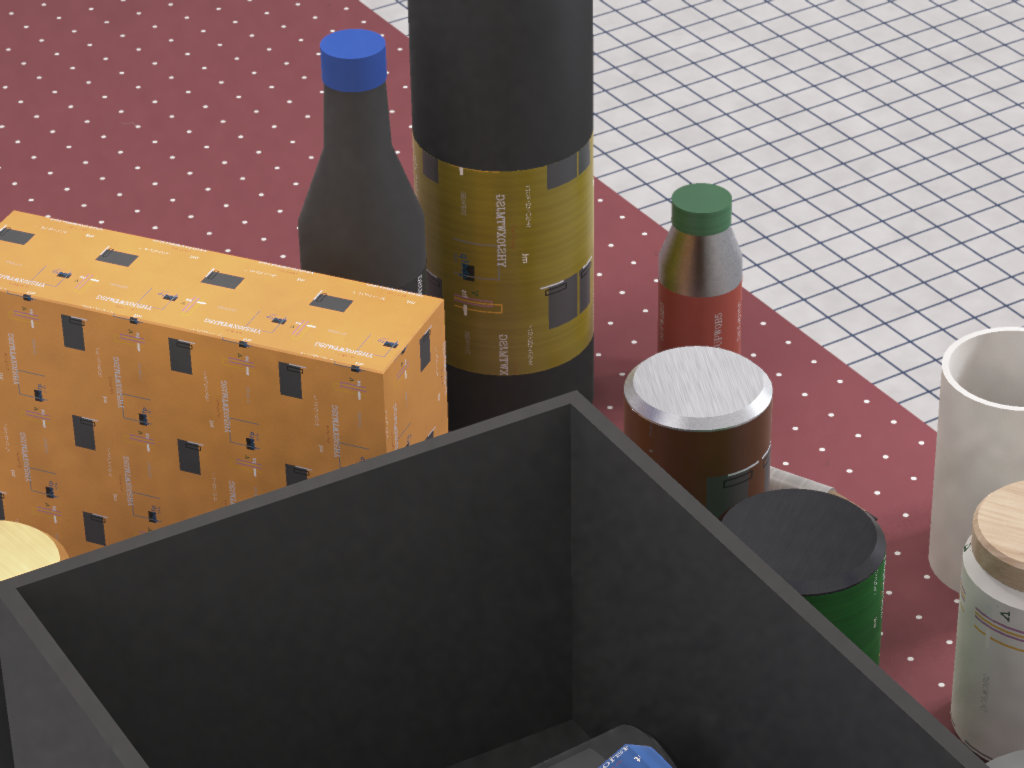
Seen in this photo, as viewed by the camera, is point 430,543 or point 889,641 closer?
point 430,543

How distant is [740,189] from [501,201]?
2.12m

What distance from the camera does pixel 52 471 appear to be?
1443 millimetres

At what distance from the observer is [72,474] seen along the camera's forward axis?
1.44 metres

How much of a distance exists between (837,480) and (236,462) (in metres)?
0.32

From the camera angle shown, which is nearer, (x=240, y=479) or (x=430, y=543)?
(x=430, y=543)

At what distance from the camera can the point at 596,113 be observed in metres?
3.76

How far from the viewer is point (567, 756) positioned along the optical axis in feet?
4.11

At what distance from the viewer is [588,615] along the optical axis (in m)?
1.35

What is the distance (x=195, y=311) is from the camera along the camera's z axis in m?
1.38

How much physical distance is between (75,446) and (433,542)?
0.21 meters

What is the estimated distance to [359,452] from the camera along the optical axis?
4.475ft

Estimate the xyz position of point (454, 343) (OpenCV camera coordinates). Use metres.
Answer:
(-0.028, -0.020, 1.558)

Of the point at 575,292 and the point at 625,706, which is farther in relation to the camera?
the point at 575,292

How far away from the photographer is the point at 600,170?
3.64m

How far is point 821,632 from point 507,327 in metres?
0.41

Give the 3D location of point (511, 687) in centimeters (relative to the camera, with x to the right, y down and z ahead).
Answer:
(0.0, 13.1, 136.4)
